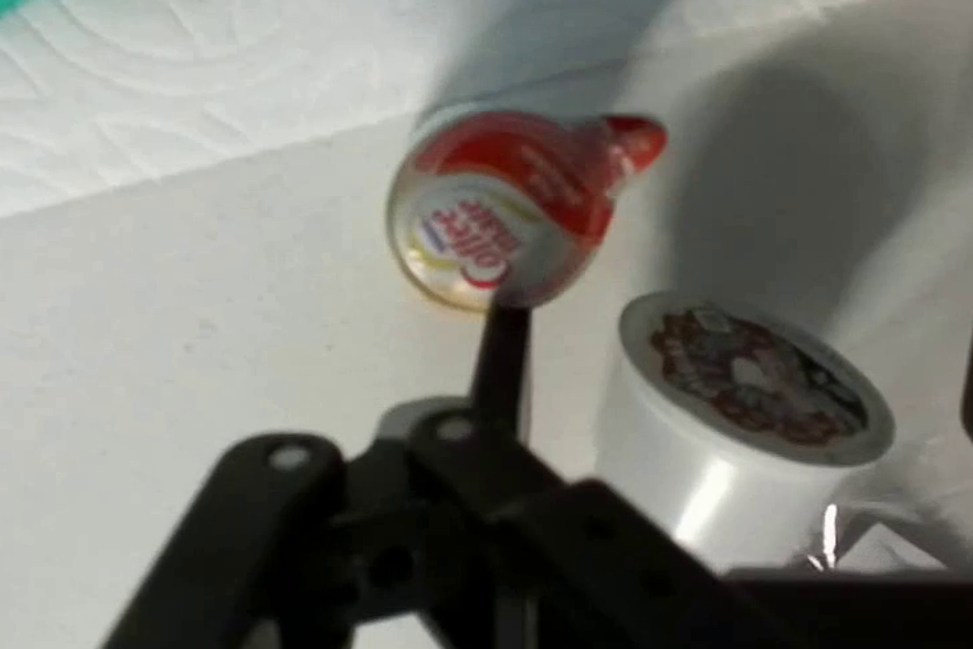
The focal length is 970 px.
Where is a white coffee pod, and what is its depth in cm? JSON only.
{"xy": [722, 488], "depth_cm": 15.0}
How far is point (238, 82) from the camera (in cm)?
16.4
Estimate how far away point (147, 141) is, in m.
0.165
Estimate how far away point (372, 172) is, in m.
0.173
